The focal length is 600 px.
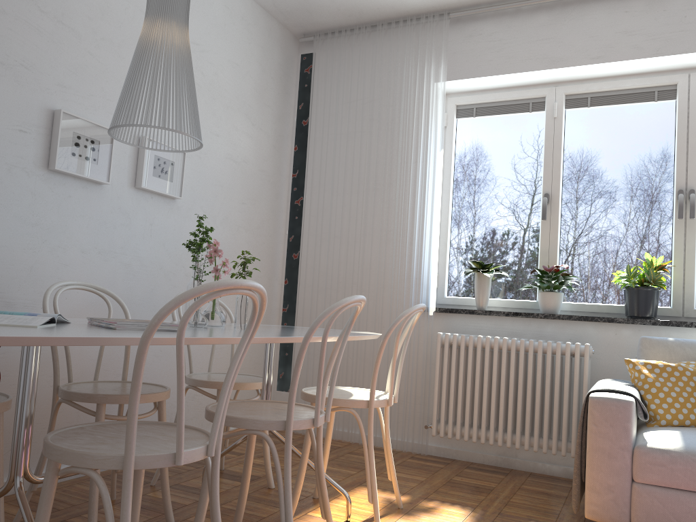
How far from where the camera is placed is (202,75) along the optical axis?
142 inches

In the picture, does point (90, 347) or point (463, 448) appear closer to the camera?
point (90, 347)

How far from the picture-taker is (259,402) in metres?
2.20

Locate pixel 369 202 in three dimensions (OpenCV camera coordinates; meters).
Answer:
(0.15, -0.47, 4.10)

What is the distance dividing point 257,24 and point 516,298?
2532 millimetres

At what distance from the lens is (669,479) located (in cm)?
227

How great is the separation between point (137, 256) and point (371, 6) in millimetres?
2270

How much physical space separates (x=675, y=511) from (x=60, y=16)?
10.8 feet

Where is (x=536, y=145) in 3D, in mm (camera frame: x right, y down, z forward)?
(1245, -830, 3978)

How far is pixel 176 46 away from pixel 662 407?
8.00ft

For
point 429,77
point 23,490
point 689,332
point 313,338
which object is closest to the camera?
point 23,490

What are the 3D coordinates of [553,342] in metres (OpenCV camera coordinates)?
(1.17, 0.40, 3.44)

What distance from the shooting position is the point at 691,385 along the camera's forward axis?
2.70 m

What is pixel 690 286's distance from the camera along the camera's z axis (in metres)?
3.48

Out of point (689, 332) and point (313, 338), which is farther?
point (689, 332)

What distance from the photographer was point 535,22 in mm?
3795

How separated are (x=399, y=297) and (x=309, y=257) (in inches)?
29.2

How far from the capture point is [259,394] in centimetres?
292

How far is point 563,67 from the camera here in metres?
3.70

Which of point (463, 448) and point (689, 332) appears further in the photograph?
point (463, 448)

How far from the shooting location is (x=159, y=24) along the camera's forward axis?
1891 mm

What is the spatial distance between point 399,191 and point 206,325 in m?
2.18

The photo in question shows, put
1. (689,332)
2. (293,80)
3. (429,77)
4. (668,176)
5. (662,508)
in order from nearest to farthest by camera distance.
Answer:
1. (662,508)
2. (689,332)
3. (668,176)
4. (429,77)
5. (293,80)
